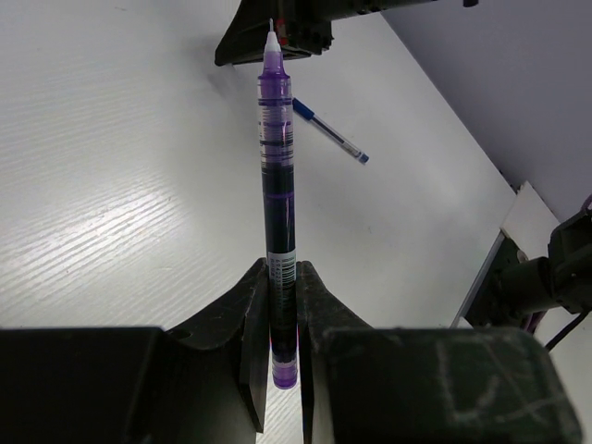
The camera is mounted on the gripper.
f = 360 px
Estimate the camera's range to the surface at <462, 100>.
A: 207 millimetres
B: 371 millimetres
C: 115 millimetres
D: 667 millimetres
D: 667 millimetres
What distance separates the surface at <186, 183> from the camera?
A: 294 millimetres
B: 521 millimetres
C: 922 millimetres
A: 294 millimetres
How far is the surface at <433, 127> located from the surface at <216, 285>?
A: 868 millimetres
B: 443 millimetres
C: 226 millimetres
B: 443 millimetres
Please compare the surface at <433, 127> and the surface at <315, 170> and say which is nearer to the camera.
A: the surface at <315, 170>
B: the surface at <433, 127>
A: the surface at <315, 170>
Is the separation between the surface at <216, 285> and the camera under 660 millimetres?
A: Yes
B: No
A: Yes
